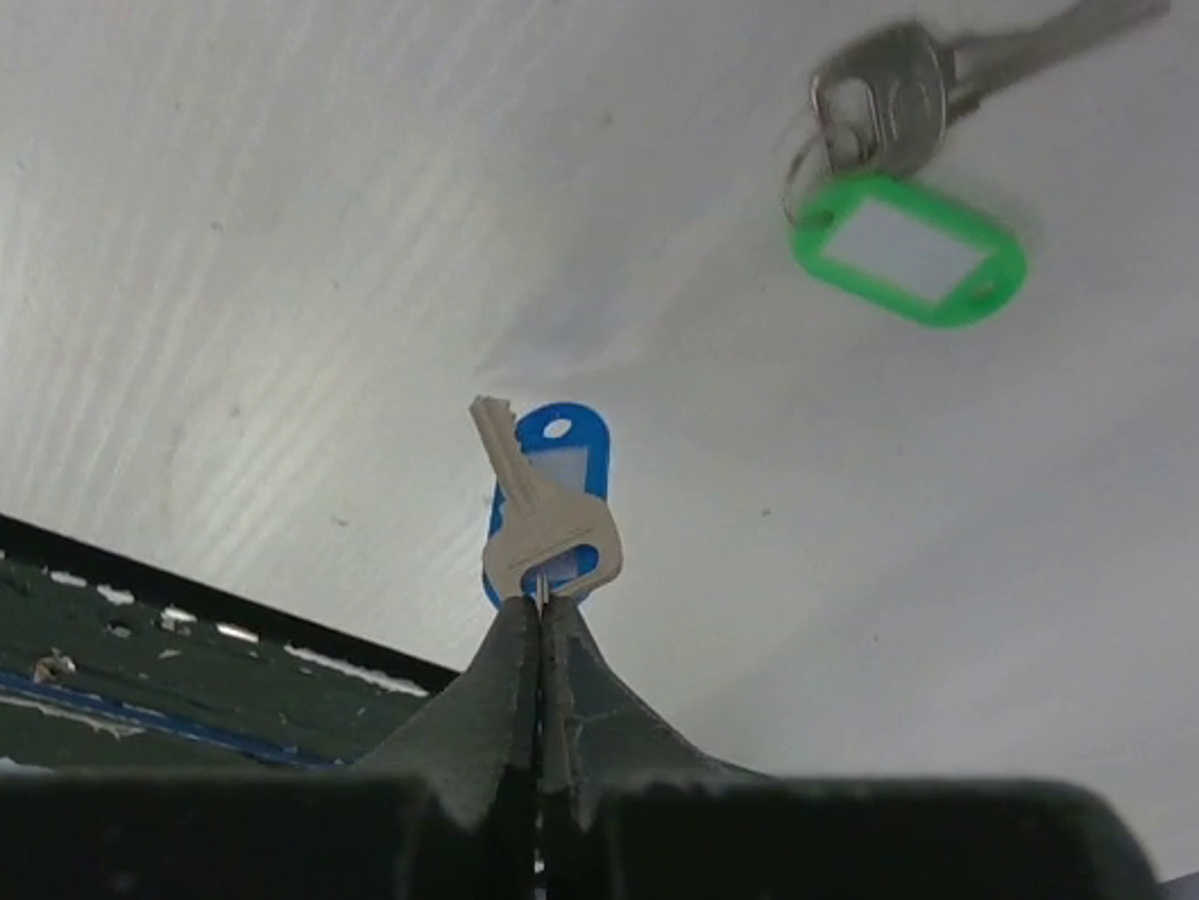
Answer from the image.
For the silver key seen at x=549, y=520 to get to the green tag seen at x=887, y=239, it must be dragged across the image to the right.
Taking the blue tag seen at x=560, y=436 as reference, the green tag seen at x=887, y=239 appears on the right side in the photo.
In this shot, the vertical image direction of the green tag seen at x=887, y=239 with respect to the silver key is up.
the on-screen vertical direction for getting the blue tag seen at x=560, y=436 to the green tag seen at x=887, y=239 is up
